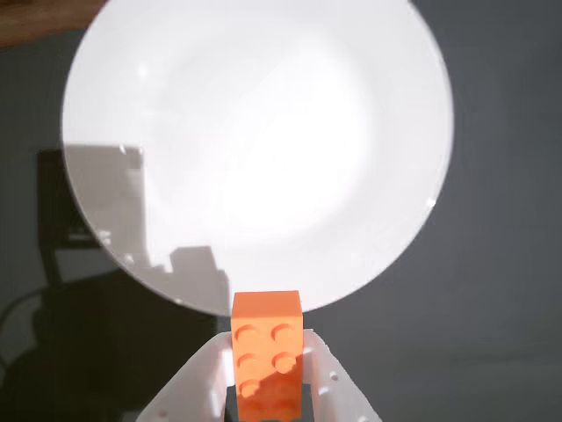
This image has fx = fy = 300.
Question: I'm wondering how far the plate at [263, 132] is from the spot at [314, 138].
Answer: 26 mm.

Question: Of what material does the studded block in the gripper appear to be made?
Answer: The studded block appears to be made of plastic.

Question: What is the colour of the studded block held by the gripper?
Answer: Orange

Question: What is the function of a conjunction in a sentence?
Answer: A conjunction connects words, phrases or clauses within a sentence.

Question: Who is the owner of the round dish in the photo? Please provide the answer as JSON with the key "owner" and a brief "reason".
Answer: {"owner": null, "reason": "The photo does not show who owns the dish, so this cannot be determined."}

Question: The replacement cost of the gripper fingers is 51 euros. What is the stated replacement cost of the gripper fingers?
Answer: 51 euros

